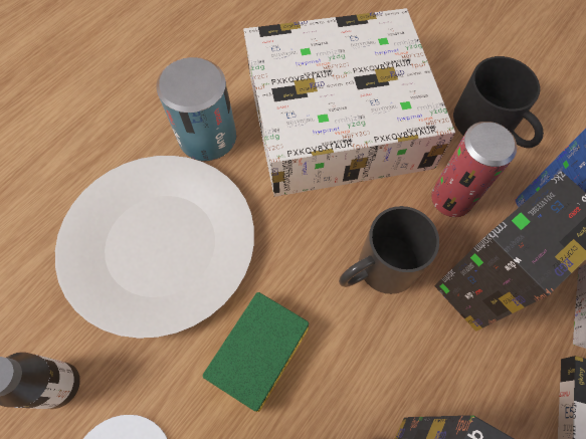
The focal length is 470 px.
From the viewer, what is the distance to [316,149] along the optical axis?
507 millimetres

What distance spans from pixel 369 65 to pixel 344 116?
3.15 inches

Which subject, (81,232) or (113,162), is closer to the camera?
(81,232)

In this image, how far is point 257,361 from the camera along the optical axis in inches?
18.50

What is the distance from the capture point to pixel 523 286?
0.382 meters

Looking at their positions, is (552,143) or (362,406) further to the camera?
(552,143)

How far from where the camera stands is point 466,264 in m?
0.439

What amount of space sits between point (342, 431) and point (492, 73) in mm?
473

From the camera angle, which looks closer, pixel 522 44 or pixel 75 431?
pixel 75 431

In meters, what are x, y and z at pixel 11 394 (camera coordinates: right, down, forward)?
(-0.233, 0.145, 0.406)

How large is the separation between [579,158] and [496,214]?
13.8 centimetres

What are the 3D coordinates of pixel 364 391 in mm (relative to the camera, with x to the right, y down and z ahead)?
(75, 180, 489)

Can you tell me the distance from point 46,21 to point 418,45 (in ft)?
1.721

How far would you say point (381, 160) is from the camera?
543 mm

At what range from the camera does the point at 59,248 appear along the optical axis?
53.3 centimetres

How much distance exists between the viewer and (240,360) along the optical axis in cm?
47.0

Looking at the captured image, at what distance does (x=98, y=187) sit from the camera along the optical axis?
564mm
